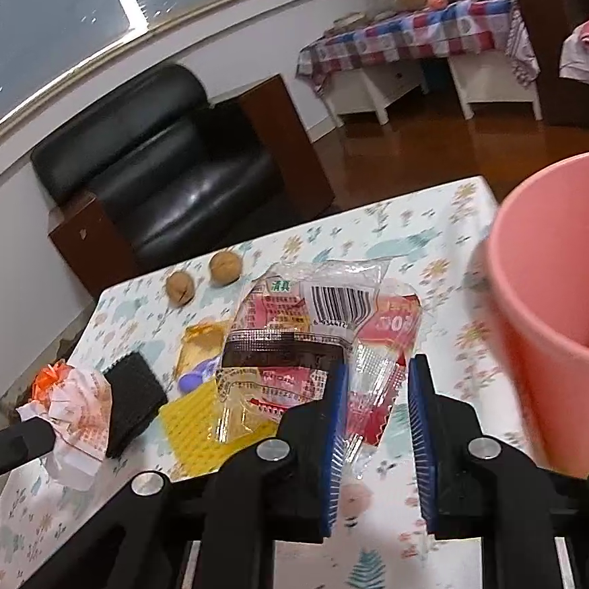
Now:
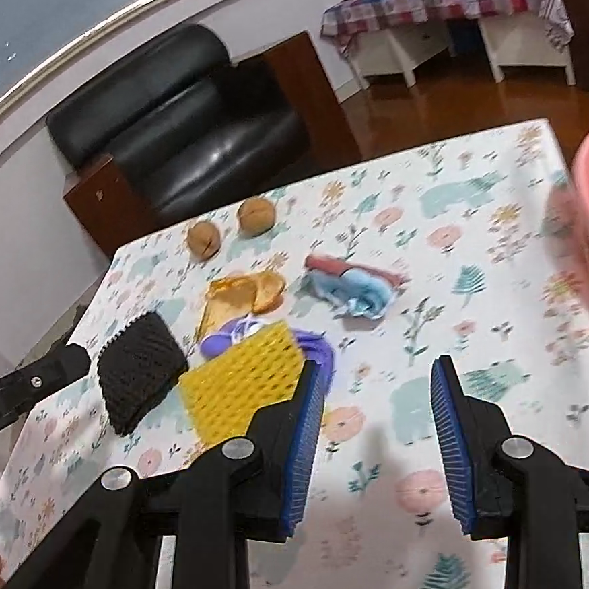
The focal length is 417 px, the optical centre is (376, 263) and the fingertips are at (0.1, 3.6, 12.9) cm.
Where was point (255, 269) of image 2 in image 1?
[224, 316]
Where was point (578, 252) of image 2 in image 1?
[491, 304]
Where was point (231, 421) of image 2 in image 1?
[202, 445]
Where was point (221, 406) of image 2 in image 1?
[194, 433]
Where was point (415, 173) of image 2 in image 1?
[363, 230]
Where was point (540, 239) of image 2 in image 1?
[461, 292]
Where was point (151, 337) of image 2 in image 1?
[135, 374]
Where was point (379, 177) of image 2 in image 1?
[331, 233]
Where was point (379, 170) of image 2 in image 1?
[332, 227]
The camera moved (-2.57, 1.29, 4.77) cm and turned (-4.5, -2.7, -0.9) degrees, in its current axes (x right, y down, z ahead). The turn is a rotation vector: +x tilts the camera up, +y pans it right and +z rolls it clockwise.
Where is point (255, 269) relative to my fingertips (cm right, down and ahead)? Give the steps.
Same point in image 1: (224, 316)
Lens distortion: too large to triangulate
Depth: about 33.5 cm
Right of the camera: about -10.1 cm
Down from the camera: about 0.5 cm
Offset = (right, down, depth) - fingertips = (-10.1, 0.5, 33.5) - (0.1, 3.6, 12.9) = (-10.2, -3.1, 20.6) cm
Between the fingers? no
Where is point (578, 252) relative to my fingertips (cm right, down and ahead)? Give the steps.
Same point in image 1: (491, 304)
Lens distortion: too large to triangulate
Depth: about 21.2 cm
Right of the camera: about 11.2 cm
Down from the camera: about -0.6 cm
Offset = (right, down, depth) - fingertips = (11.2, -0.6, 21.2) - (0.1, 3.6, 12.9) = (11.1, -4.2, 8.3) cm
Between the fingers? no
